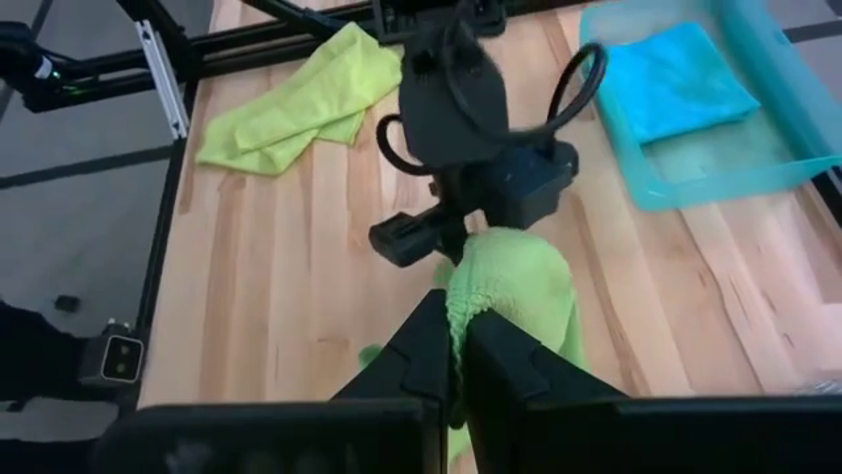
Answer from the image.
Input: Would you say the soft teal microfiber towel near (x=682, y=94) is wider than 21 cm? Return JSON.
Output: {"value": false}
